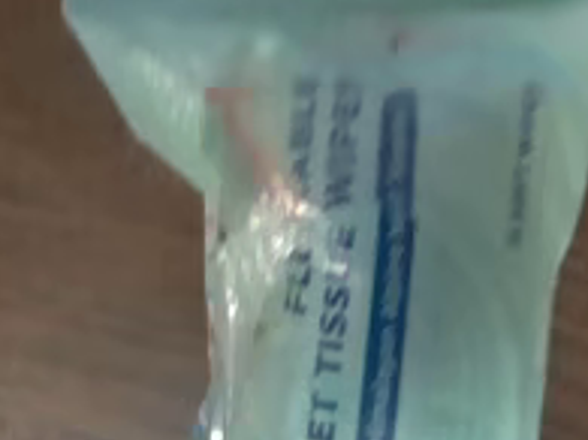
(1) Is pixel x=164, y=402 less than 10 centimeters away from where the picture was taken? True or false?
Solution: false
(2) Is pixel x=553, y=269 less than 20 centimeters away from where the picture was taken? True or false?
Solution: true
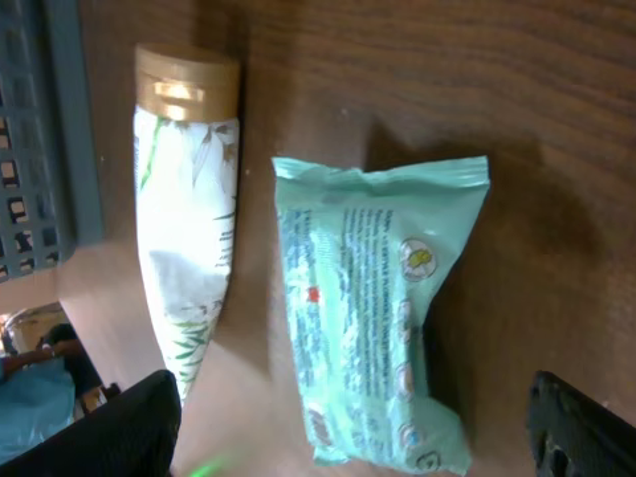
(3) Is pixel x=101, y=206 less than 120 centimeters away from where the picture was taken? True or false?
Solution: true
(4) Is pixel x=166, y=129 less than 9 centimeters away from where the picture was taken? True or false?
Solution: false
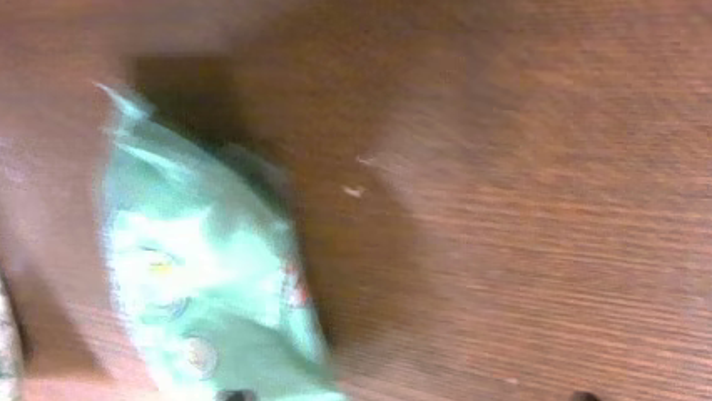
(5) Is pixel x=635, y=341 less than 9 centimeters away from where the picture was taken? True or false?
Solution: false
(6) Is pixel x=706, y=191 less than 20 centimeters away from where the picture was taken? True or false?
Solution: true
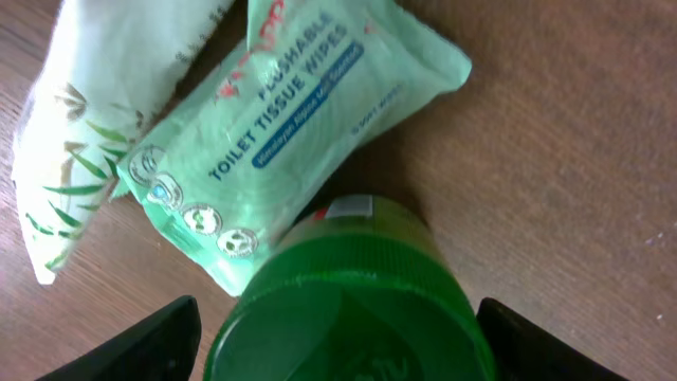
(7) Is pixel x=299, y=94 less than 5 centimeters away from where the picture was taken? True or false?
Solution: false
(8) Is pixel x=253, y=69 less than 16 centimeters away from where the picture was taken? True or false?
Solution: true
